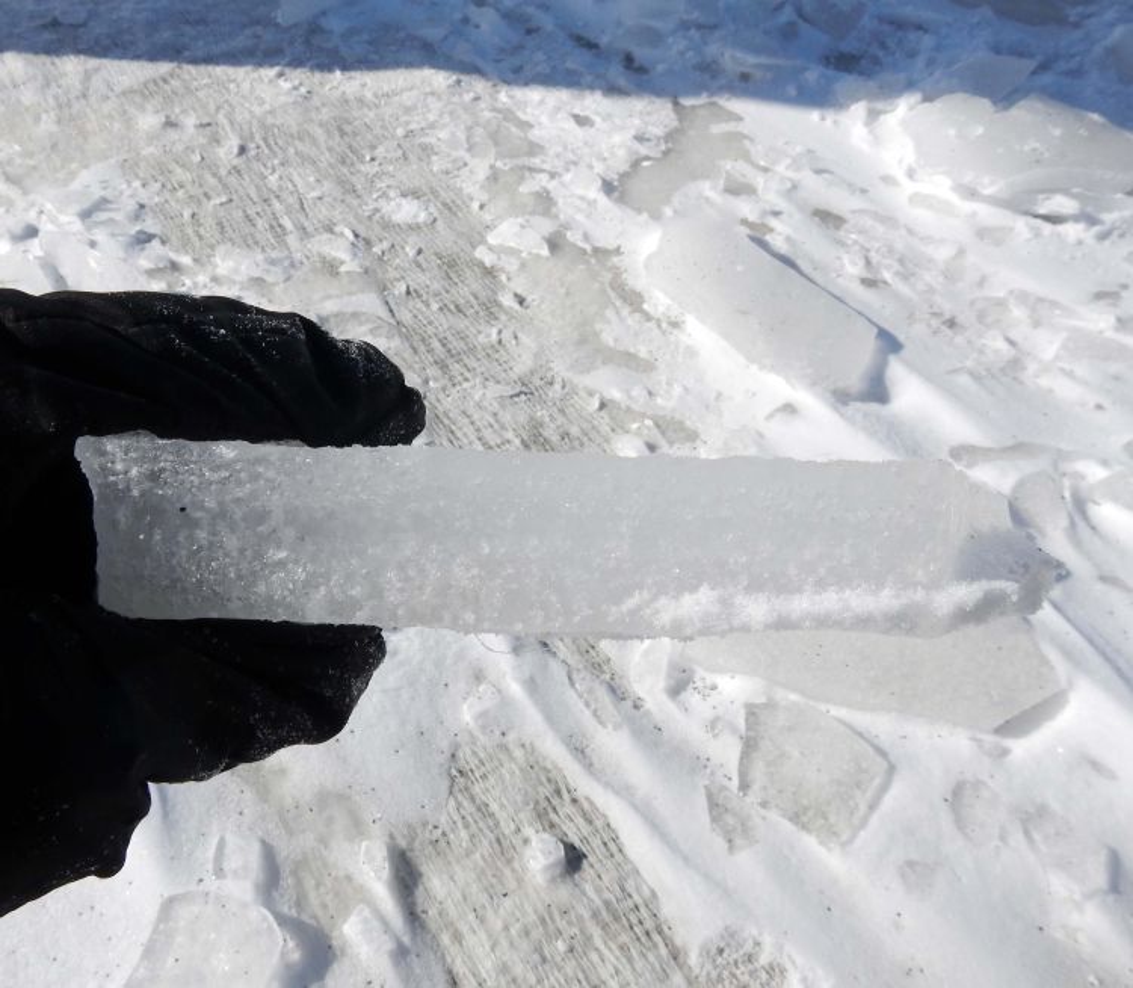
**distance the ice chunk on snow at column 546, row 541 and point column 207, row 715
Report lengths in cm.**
9.3 cm

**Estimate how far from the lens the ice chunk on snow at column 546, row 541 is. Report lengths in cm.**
39.0 cm

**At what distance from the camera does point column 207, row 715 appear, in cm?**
37.4 cm

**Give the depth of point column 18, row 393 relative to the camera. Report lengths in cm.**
36.6 cm

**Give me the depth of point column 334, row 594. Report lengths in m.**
0.383 m

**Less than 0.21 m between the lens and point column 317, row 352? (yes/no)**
No

